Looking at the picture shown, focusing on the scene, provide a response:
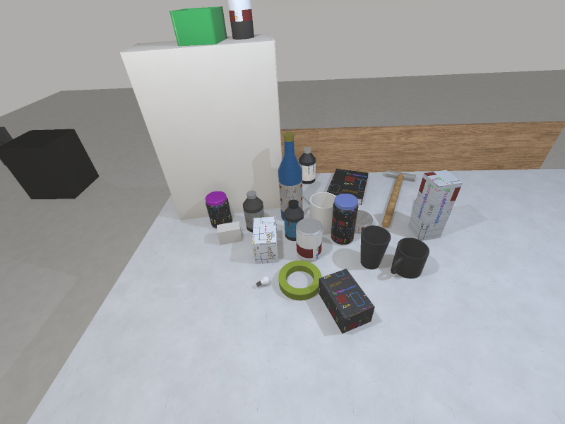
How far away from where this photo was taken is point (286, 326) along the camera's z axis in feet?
2.171

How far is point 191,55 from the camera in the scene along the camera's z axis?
2.289 feet

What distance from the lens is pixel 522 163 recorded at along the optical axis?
133.3 cm

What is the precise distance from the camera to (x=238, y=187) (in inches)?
37.44

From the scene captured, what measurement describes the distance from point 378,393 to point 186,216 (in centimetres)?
77.0

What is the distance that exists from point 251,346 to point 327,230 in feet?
1.368

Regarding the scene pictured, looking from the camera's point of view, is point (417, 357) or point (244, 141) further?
point (244, 141)

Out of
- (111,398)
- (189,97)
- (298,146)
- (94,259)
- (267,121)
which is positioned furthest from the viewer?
(94,259)

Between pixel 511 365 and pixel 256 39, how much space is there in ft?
3.102

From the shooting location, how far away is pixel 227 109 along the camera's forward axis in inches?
31.11

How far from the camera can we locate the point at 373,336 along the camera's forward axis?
632 mm

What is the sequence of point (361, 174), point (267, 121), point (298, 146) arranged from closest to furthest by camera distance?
point (267, 121) < point (361, 174) < point (298, 146)

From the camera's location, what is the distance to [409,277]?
0.749m

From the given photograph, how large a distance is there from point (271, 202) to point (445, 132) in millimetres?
877

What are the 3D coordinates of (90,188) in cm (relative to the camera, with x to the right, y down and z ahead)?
(-164.6, -20.2, 239.0)

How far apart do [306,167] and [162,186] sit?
5.502ft

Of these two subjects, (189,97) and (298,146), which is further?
(298,146)

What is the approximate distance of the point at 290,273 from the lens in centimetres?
78.3

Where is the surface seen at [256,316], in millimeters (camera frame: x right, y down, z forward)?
(-65, 257, 686)

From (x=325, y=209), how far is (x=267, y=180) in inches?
9.26

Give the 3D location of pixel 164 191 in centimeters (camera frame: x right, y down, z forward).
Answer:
(-97.1, -17.1, 229.5)

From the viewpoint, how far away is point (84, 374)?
1.967 feet

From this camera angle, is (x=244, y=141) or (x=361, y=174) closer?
(x=244, y=141)
